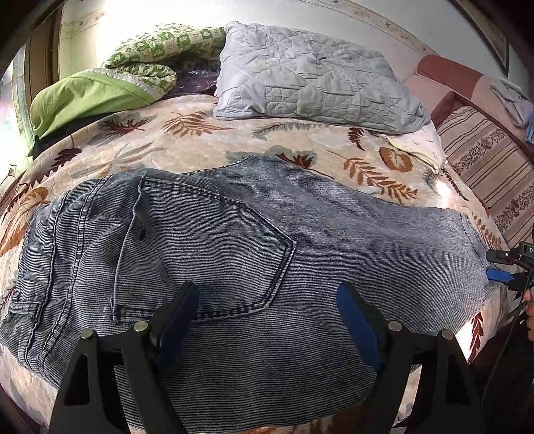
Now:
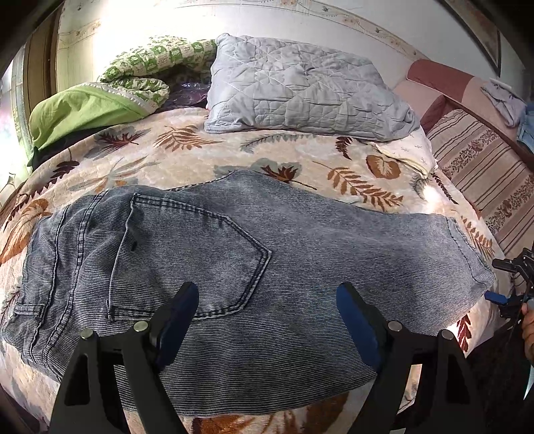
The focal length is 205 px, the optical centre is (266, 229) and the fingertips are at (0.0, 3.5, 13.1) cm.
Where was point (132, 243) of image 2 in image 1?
[140, 231]
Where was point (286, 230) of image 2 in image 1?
[309, 219]
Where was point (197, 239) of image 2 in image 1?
[214, 227]
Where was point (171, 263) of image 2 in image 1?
[185, 255]
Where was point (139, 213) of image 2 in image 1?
[147, 198]
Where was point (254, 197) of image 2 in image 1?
[273, 183]
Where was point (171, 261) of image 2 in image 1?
[185, 253]
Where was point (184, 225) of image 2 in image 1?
[198, 212]
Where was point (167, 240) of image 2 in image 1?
[180, 229]
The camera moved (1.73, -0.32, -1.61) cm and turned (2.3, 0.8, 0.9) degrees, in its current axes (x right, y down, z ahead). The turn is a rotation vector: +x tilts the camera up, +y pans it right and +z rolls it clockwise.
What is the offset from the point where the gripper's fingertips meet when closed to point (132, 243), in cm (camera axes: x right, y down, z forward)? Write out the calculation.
Match in image 1: (140, 231)
Lens distortion: too large to triangulate
Estimated depth ≈ 13.7 cm
Right of the camera ≈ -10.5 cm
Down from the camera ≈ 1.0 cm
From the fingertips = (right, down, depth) - fingertips = (-10.5, 1.0, 13.7) - (0.0, 3.5, 13.1) = (-10.5, -2.5, 0.6) cm
Between the fingers? no
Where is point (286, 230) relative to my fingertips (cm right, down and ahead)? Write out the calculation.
Match in image 1: (309, 219)
Lens distortion: small
Corrected for the turn = (309, 219) rotated by (-2.3, -0.8, -0.9) degrees = (306, 227)
Shift in x = 306 - 286 = 20 px
Pixels from centre = 306 - 266 = 40 px
Depth = (focal length × move right - pixels from centre × move ahead) / shift = (205 × 1.73 - 40 × (-1.61)) / 20 = (354.65 - (-64.4)) / 20 = 419.05 / 20 = 21.0 cm
Right of the camera = (x - centre x) × depth / focal length = (286 - 266) × 21.0 / 205 = 2.0 cm
Down from the camera = (y - centre y) × depth / focal length = (230 - 229) × 21.0 / 205 = 0.1 cm
From the fingertips = (right, down, depth) - fingertips = (2.0, 0.1, 21.0) - (0.0, 3.5, 13.1) = (2.0, -3.4, 7.9) cm
Between the fingers? no
